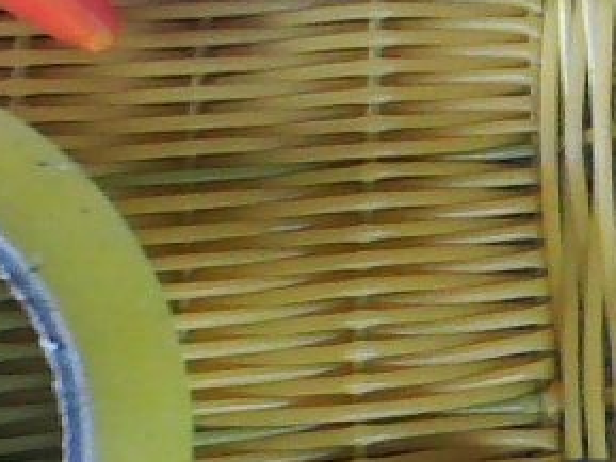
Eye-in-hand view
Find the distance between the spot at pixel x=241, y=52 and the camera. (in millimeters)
202 millimeters
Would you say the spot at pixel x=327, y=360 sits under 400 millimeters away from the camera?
yes
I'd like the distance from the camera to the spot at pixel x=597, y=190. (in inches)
7.8 inches
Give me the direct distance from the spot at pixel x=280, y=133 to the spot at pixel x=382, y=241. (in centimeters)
2.8 centimeters
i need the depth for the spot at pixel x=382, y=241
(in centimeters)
20.3 centimeters
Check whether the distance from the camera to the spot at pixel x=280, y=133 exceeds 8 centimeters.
yes
